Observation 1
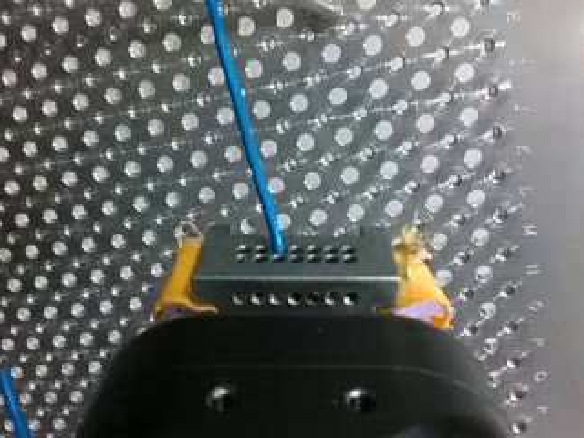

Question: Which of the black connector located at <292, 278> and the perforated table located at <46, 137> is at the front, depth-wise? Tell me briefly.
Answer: The black connector, I think.

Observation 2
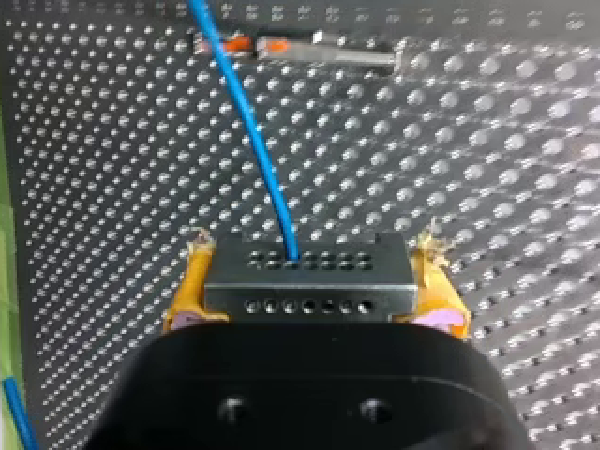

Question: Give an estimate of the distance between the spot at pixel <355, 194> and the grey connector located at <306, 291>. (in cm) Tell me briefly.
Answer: roughly 27.1 centimetres

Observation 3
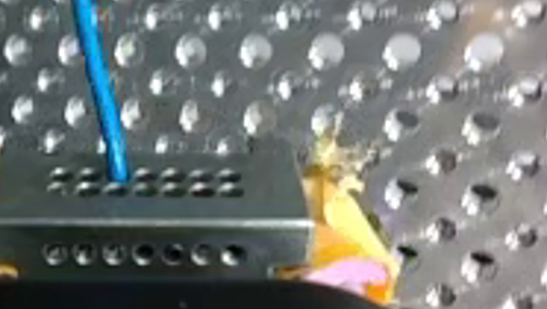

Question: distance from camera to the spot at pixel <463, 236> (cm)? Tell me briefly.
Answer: The spot at pixel <463, 236> sits about 25.1 centimetres away.

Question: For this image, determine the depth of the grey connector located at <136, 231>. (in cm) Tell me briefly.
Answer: 10.7 centimetres.

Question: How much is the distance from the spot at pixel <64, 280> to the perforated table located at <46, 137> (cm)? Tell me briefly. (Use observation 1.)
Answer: Approximately 8.8 centimetres.

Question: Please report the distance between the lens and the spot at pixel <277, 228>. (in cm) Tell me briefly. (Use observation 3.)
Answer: Estimated at 10.9 centimetres.

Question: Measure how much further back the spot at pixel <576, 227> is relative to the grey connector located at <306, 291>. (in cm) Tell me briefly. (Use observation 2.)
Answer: Around 20.5 centimetres, I think.

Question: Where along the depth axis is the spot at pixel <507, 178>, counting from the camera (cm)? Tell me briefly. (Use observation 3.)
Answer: 24.3 centimetres, roughly.

